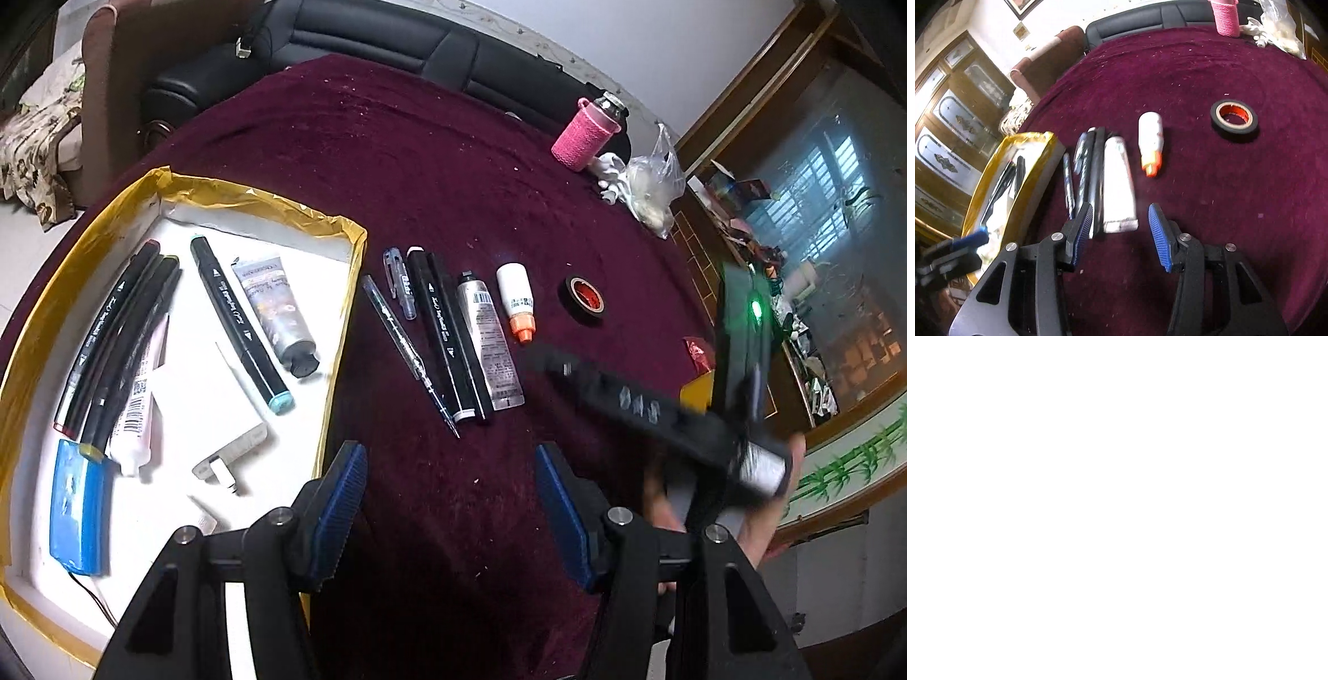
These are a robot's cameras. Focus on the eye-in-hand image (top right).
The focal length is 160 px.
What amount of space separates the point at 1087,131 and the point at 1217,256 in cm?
22.9

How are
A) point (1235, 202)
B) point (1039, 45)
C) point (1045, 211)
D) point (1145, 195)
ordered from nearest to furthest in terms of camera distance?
1. point (1235, 202)
2. point (1145, 195)
3. point (1045, 211)
4. point (1039, 45)

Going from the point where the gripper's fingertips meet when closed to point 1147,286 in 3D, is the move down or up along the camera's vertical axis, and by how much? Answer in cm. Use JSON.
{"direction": "down", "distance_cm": 6.3}

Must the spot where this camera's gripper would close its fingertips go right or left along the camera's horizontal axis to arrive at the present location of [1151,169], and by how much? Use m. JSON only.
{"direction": "right", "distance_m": 0.029}

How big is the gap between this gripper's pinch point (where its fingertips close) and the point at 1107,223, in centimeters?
2.7

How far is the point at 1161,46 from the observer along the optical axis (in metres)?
0.32

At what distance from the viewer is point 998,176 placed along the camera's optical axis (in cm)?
27.6

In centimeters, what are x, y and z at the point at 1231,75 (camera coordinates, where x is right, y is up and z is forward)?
(18.4, 15.3, 18.0)

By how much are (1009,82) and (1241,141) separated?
3528mm

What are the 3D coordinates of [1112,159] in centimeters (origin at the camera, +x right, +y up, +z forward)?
(-0.7, 1.0, 16.9)

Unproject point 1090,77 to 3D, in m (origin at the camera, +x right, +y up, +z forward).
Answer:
(-0.076, 0.235, 0.359)

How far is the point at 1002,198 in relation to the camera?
7.96 inches

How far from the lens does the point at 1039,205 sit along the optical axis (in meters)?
0.20

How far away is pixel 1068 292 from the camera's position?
12.5cm

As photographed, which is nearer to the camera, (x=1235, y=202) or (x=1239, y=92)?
(x=1235, y=202)

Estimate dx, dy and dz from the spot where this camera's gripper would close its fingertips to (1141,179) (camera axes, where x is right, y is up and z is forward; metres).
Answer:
(0.021, 0.025, 0.033)

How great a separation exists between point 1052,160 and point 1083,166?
0.200ft

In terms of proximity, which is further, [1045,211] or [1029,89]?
[1029,89]

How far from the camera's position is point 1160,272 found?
0.11 metres

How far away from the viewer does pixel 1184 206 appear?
0.428ft

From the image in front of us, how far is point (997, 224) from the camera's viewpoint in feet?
0.58

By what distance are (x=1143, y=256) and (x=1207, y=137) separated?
0.14 metres

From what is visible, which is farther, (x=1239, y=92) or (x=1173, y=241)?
(x=1239, y=92)

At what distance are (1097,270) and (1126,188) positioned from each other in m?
0.09

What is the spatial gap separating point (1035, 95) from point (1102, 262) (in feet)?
4.62

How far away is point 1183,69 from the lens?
230 millimetres

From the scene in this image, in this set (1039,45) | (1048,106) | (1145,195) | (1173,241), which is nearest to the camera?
(1173,241)
